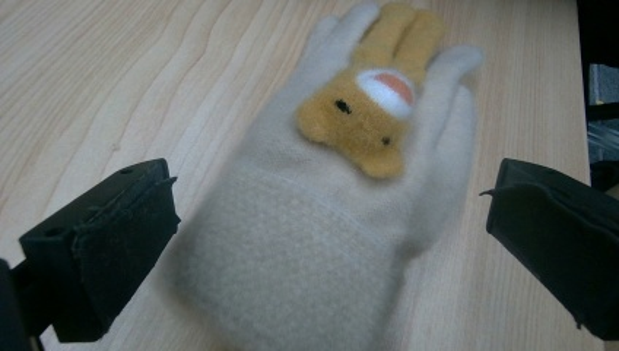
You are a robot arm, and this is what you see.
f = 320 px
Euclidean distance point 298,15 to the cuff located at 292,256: 0.168 m
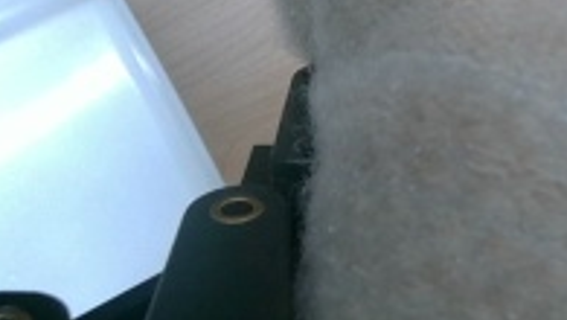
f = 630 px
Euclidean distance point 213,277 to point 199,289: 0.002 m
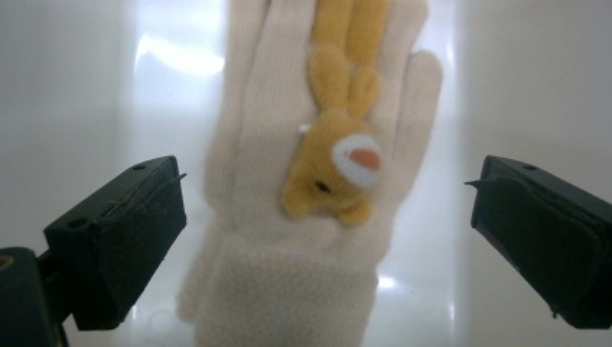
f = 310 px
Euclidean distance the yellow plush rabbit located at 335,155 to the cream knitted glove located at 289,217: 0.040 m
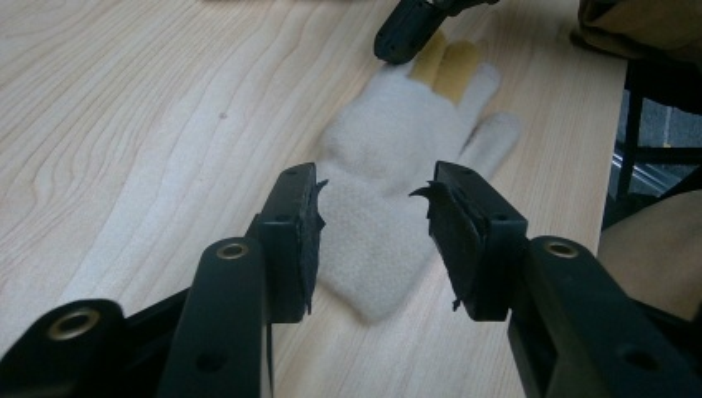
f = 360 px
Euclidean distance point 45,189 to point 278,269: 0.157 m
